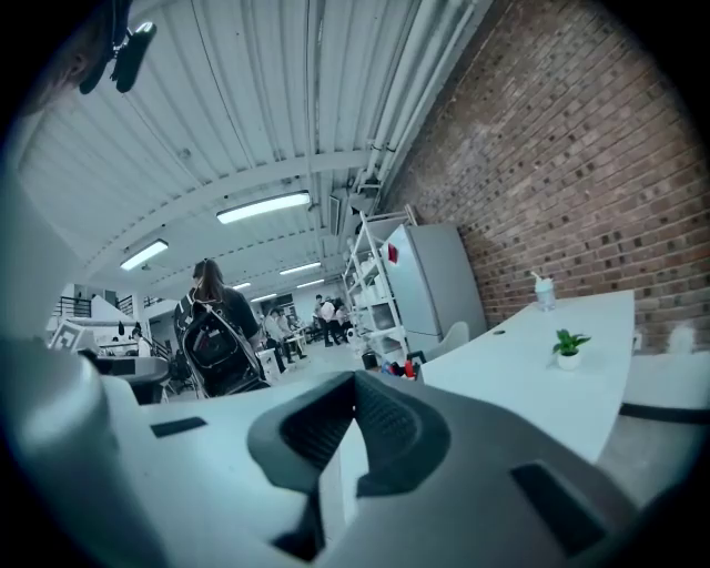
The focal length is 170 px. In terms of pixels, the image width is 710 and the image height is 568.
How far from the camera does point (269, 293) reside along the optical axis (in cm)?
427.5

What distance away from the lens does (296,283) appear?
4.45 meters

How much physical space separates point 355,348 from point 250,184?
3486 mm

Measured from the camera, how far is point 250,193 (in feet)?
6.44

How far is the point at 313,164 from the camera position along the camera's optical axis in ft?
5.80

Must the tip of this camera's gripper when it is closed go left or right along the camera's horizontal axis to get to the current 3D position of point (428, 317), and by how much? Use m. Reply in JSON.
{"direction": "right", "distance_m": 0.535}

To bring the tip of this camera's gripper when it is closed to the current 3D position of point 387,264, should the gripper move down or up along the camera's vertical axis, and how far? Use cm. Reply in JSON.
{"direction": "up", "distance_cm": 25.7}

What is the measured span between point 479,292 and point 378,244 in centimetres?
112.8

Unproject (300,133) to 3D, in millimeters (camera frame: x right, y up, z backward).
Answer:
(-617, 1666, -1416)

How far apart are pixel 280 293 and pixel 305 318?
39.66 inches

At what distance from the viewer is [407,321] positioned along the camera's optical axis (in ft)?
4.88

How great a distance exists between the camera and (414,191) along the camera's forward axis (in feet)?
5.92

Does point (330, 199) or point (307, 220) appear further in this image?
point (307, 220)

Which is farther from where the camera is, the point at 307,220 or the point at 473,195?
the point at 307,220

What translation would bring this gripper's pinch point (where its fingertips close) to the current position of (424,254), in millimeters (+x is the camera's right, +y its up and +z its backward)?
(514, 286, -1088)

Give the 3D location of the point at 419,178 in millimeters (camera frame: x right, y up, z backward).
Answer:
(711, 1210, -1633)

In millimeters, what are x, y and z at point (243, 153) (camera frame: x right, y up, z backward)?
(-1250, 1463, -1364)

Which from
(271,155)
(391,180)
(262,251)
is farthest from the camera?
(262,251)

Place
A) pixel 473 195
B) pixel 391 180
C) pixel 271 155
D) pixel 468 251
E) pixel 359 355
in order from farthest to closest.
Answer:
pixel 359 355, pixel 391 180, pixel 271 155, pixel 468 251, pixel 473 195

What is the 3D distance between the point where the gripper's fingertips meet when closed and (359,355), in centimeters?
336.0

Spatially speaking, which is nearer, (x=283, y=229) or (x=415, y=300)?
(x=415, y=300)

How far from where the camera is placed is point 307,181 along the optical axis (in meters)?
1.89

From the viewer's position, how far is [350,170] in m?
2.21

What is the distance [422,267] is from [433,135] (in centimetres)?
135.0

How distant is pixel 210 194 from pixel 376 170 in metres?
2.13

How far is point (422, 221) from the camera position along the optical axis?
72.93 inches

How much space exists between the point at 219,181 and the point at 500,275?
3077 mm
